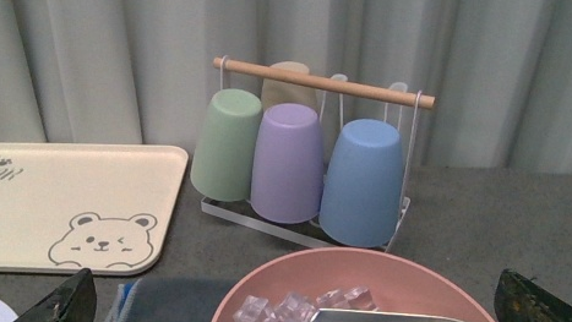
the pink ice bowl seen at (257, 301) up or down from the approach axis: down
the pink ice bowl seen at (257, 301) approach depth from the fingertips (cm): 19.2
